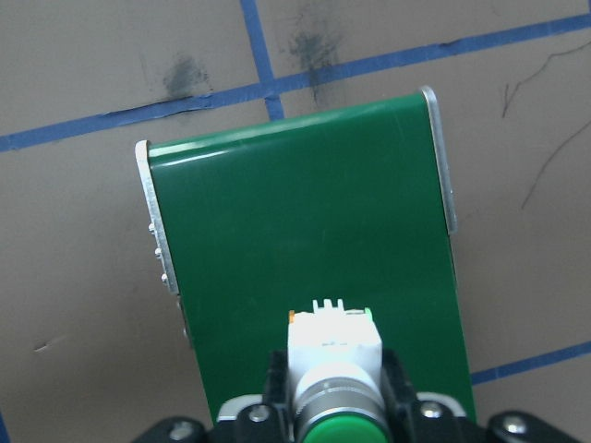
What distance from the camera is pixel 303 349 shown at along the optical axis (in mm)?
139

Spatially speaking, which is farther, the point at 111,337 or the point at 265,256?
the point at 111,337

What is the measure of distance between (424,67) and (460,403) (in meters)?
0.211

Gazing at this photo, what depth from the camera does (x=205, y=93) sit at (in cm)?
27.5

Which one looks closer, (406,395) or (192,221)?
(406,395)

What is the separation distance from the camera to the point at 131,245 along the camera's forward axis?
0.915 feet

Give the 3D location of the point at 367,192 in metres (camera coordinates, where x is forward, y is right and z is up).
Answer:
(0.221, 0.034, 0.014)

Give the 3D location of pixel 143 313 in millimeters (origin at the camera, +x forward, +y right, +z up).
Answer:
(284, -104, -63)

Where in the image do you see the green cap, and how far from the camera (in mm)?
(346,430), 109 mm

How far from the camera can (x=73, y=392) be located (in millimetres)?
284

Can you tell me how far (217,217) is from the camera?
0.215 metres

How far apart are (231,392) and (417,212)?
0.447ft

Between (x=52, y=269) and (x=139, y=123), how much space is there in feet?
0.363

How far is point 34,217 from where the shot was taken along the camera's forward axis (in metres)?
0.271

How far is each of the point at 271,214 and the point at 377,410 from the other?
120 millimetres

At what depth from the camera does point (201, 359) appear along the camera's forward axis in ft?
0.724

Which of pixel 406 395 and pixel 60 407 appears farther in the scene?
pixel 60 407

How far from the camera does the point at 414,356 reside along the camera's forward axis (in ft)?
0.762
